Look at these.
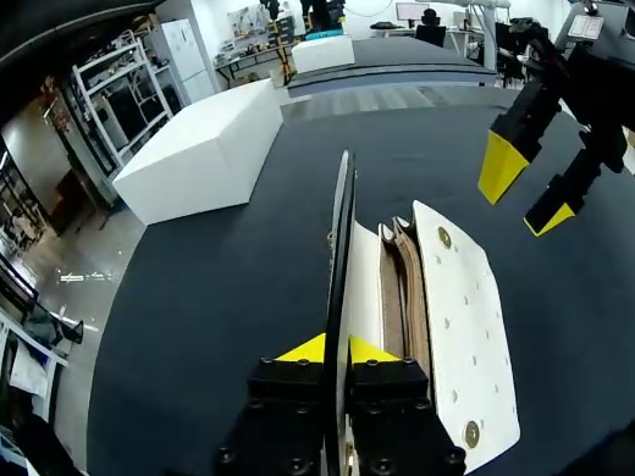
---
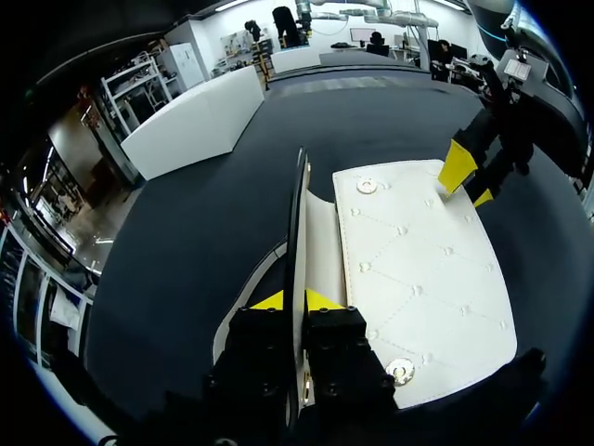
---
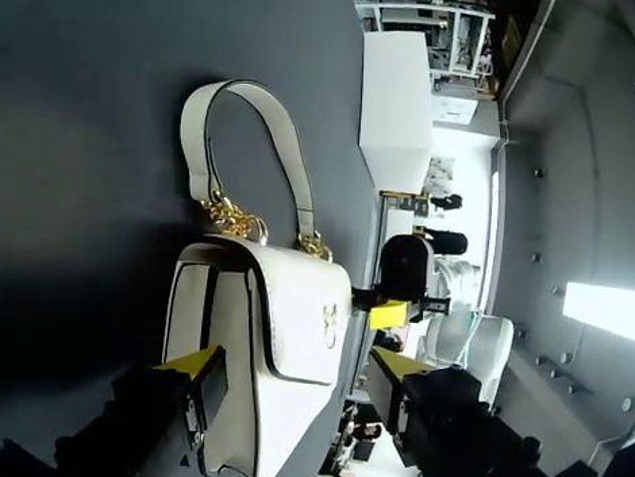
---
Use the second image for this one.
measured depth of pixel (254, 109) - 0.53 meters
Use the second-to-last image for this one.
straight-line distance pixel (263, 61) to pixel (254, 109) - 4.54 meters
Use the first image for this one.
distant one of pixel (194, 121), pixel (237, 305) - pixel (194, 121)
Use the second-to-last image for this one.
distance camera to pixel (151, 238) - 0.28 meters
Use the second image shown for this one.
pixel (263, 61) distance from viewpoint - 3.45 meters
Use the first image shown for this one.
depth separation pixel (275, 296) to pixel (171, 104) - 2.90 meters
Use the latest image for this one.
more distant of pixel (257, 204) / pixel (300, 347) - pixel (257, 204)
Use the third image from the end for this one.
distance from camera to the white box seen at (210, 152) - 0.40 meters
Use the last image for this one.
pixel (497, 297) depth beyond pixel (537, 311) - 0.94 meters
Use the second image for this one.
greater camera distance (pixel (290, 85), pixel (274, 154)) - pixel (290, 85)
